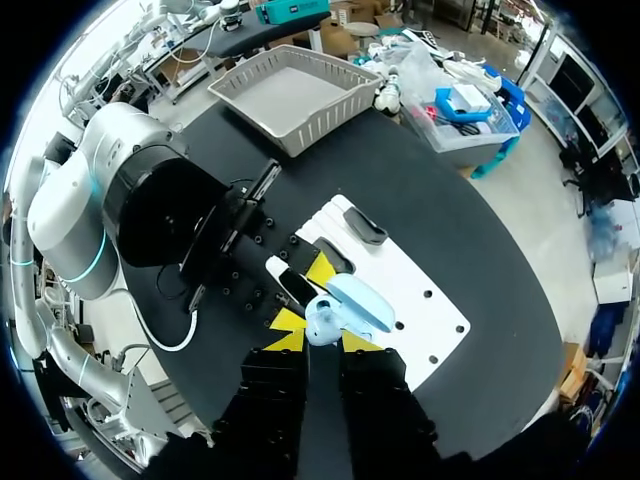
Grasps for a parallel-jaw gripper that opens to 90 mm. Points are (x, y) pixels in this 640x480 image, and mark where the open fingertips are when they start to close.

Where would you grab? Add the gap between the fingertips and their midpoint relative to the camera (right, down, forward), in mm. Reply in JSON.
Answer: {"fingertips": [[351, 242], [375, 218]], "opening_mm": 49, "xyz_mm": [55, -29, 294]}

